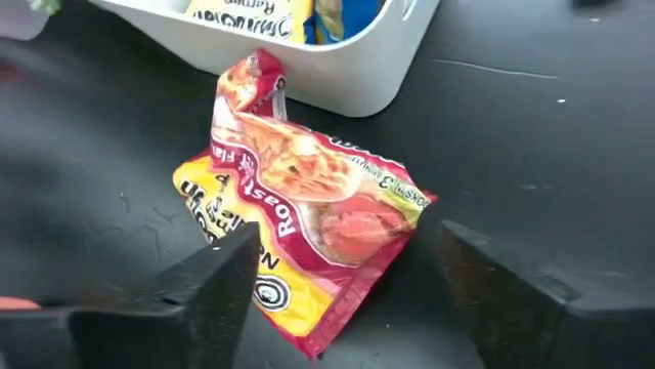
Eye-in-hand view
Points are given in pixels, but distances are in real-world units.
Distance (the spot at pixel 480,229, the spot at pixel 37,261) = 32.4 cm
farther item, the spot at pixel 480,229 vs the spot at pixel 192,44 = the spot at pixel 192,44
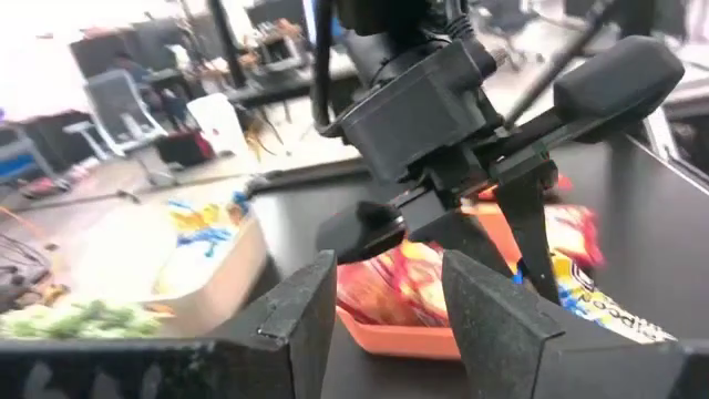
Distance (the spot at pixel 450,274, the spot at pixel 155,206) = 352.7 cm
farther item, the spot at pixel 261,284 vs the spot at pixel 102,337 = the spot at pixel 261,284
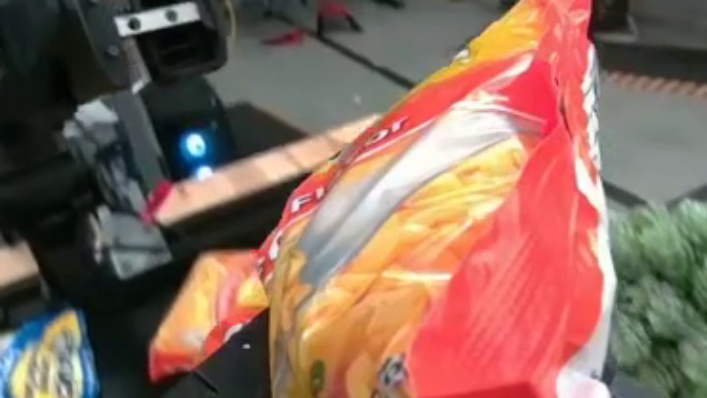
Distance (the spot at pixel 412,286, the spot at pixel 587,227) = 2.1 cm
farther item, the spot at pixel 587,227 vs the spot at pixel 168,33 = the spot at pixel 168,33
